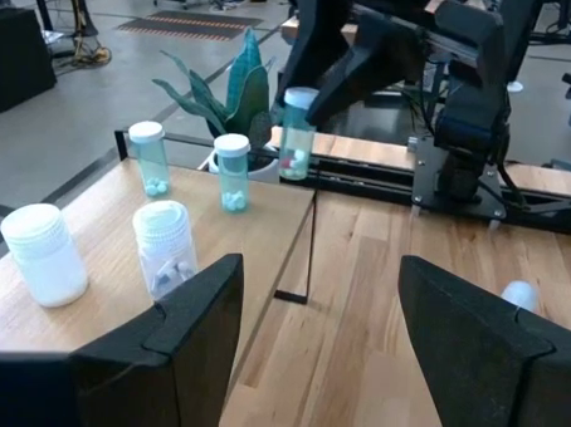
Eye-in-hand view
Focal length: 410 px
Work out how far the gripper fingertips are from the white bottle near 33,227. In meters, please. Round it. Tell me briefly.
Close to 0.20 metres.
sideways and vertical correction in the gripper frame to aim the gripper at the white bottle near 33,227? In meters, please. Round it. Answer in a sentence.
Go 0.16 metres left and 0.04 metres down.
